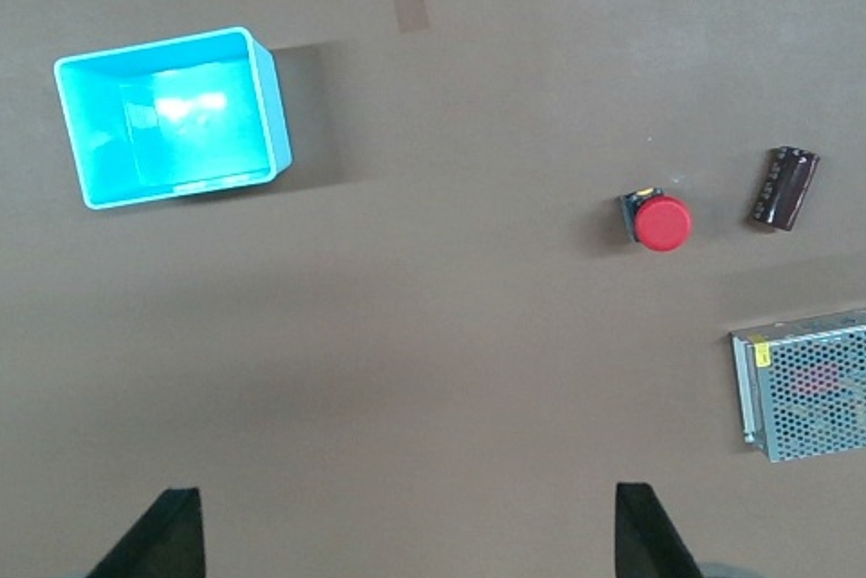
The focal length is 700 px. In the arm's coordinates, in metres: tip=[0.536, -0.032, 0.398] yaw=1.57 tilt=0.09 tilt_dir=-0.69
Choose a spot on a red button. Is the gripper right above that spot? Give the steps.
Red button: at (661, 219)
Spot straight below the gripper: (471, 236)
Offset right in the picture ≈ 0.134 m
Offset up in the picture ≈ 0.022 m
Picture right, in the arm's axes = (cos(yaw), sin(yaw)) = (cos(1.57), sin(1.57)) = (0.001, 1.000)
Picture up, in the arm's axes = (-sin(yaw), cos(yaw)) = (-1.000, 0.001)
Move = offset right · picture right + offset up · picture up = 0.134 · (0.001, 1.000) + 0.022 · (-1.000, 0.001) = (-0.022, 0.134) m
New position = tip + move = (0.536, -0.032) + (-0.022, 0.134) = (0.514, 0.102) m
Length of the move = √((-0.022)² + 0.134²) = 0.136 m
Lined up (within 0.02 m)? 0.136 ≥ 0.02, so no
